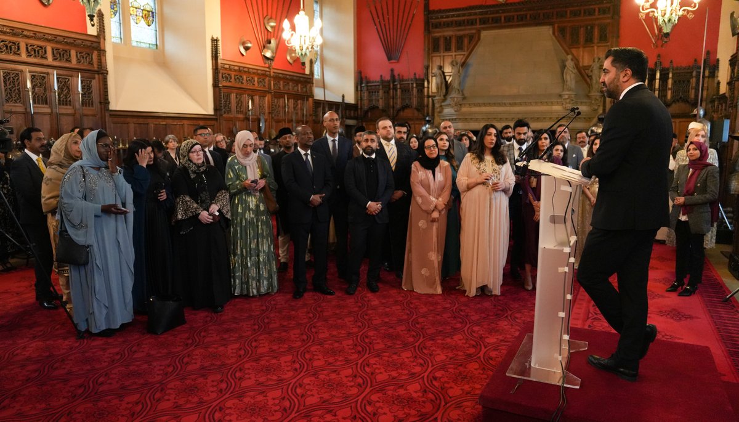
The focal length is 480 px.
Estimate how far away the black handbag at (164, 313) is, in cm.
372.3
